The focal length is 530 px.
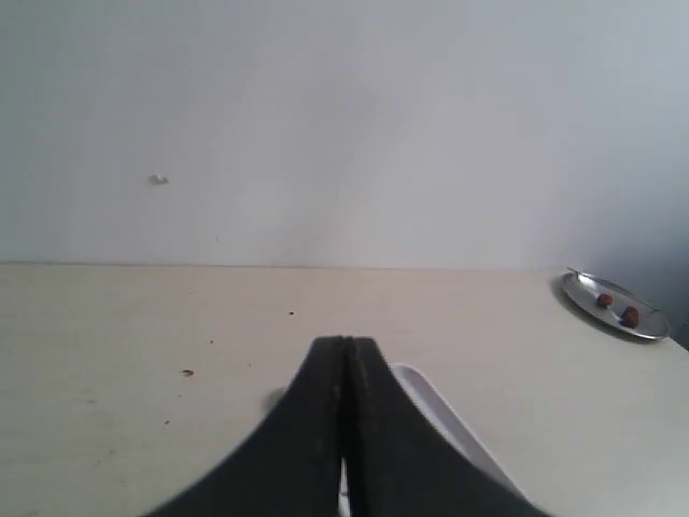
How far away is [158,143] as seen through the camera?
61.3 cm

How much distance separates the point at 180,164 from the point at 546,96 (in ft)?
1.744

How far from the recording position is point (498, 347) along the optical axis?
758 millimetres

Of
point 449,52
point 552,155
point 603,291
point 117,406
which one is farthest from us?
point 603,291

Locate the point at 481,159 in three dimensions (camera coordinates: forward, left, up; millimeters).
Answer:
(811, -212, 114)

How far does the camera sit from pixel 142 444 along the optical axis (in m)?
0.465

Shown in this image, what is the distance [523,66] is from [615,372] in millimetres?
462

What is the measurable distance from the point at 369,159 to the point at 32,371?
0.464 meters

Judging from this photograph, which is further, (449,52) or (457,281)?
(457,281)

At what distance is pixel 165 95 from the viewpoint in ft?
1.920

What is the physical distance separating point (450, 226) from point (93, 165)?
534 millimetres

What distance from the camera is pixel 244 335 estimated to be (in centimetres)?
62.8

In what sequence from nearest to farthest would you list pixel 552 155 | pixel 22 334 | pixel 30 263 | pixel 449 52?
pixel 22 334
pixel 30 263
pixel 449 52
pixel 552 155

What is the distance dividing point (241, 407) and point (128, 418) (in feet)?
0.342

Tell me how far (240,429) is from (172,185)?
0.303 m

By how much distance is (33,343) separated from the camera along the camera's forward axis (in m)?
0.531

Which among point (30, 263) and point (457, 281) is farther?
point (457, 281)

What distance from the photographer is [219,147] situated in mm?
642

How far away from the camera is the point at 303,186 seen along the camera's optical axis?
0.719m

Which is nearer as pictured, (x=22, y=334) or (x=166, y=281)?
(x=22, y=334)

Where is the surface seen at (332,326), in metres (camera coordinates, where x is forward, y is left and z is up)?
(0.691, 0.014, -0.120)

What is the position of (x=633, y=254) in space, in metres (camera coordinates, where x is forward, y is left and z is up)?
(1.110, -0.603, -0.042)

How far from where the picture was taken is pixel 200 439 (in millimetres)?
485
